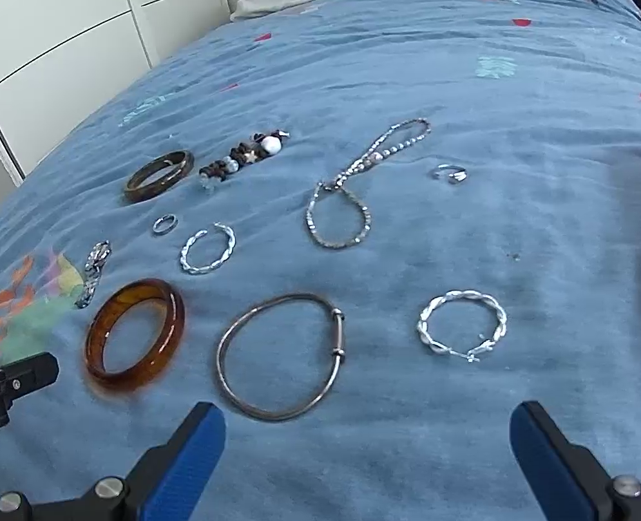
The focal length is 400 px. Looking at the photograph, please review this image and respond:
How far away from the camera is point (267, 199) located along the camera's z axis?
27.1 cm

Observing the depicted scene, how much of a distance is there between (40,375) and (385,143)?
277 millimetres

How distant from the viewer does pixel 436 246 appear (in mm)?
198

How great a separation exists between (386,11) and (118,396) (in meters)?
0.88

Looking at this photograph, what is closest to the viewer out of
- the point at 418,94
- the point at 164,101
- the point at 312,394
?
the point at 312,394

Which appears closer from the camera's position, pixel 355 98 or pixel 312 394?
pixel 312 394

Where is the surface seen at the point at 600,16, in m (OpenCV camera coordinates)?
(0.642, -0.622, 0.639)

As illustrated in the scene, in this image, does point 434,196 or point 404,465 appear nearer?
point 404,465

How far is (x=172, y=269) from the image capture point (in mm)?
249

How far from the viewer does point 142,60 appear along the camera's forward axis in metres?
1.28

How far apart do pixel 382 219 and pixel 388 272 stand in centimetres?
4.1

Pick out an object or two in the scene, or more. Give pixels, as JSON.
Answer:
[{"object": "twisted hoop", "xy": [462, 322]}, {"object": "tiny ring", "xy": [449, 174]}, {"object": "chain necklace", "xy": [347, 198]}, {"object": "amber bangle", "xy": [134, 334]}, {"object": "thin metal bangle", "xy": [281, 355]}]

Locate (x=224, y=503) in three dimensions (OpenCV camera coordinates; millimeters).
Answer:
(-42, 96, 135)

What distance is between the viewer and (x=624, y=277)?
15.2 centimetres

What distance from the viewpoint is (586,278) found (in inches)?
6.23

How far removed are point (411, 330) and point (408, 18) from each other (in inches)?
27.79

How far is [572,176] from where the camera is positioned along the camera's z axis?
0.713 feet

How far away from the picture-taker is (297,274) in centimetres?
21.3
